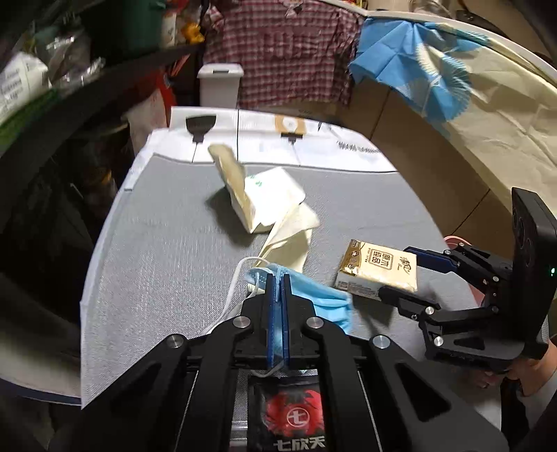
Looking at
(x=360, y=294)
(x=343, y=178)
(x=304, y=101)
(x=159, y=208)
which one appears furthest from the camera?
(x=304, y=101)

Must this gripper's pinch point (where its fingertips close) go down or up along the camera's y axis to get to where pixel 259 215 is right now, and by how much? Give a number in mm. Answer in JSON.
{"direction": "up", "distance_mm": 46}

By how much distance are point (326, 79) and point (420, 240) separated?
1.045 m

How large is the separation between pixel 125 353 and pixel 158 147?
296 mm

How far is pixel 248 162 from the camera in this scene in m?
0.305

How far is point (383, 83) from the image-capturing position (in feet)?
2.053

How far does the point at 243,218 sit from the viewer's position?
0.192m

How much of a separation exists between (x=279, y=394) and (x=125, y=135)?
52.4 cm

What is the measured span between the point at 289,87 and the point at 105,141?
37.60 inches

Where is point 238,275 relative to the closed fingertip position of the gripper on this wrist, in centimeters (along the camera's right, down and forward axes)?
(-3.6, 1.0, 5.7)

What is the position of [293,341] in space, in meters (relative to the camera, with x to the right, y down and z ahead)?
(0.005, 0.042, 0.071)

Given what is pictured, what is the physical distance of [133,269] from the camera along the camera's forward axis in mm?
157

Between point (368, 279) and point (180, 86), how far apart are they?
3.550 feet

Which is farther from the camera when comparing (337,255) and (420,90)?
(420,90)

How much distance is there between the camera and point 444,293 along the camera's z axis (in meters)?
0.205

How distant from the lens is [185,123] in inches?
12.64

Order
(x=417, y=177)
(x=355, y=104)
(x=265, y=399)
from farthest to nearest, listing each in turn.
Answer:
(x=355, y=104) → (x=417, y=177) → (x=265, y=399)

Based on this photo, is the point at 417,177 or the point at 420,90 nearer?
the point at 420,90

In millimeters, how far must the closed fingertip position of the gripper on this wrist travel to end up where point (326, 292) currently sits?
46

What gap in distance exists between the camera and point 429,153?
0.573m

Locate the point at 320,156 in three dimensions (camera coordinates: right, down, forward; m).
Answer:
(0.071, -0.119, 0.347)

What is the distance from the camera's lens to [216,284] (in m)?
0.177

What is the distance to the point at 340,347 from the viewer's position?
6.3 cm

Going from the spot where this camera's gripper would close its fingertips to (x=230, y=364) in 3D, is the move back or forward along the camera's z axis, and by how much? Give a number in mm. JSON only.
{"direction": "back", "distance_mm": 73}

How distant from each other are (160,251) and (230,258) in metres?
0.069

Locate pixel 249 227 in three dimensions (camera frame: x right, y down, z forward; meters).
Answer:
(-0.027, 0.001, 0.197)
